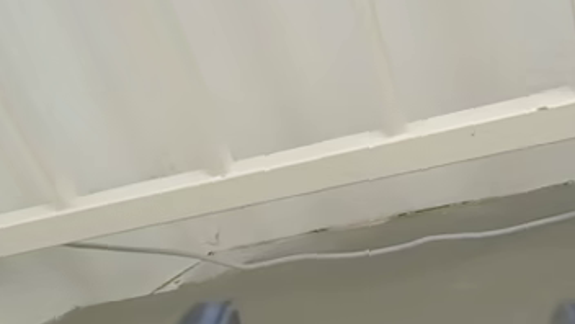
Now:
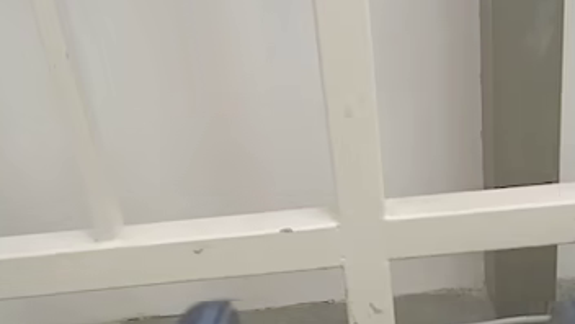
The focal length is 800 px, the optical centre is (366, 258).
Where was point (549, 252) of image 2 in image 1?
out of view
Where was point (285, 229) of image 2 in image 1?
[541, 108]
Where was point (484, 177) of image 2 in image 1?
out of view
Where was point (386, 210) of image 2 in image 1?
out of view
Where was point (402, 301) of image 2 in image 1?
out of view
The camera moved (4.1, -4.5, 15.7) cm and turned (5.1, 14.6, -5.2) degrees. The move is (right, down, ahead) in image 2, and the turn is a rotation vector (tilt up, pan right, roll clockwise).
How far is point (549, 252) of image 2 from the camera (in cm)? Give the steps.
Same point in image 1: out of view, so can't triangulate
Depth ≈ 85.8 cm
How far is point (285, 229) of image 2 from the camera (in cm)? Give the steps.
Same point in image 1: (541, 108)
Lens distortion: small
Corrected for the turn = (541, 108) rotated by (-5.1, -14.6, 5.2) degrees = (343, 190)
Parallax in x = 343 - 285 = 58 px
Pixels from centre = 343 - 366 = -23 px
Depth = (focal length · move right - pixels from centre · move ahead) / parallax = (800 · 4.1 - (-23) · 15.7) / 58 = (3280 - (-361.1)) / 58 = 3641.1 / 58 = 62.8 cm
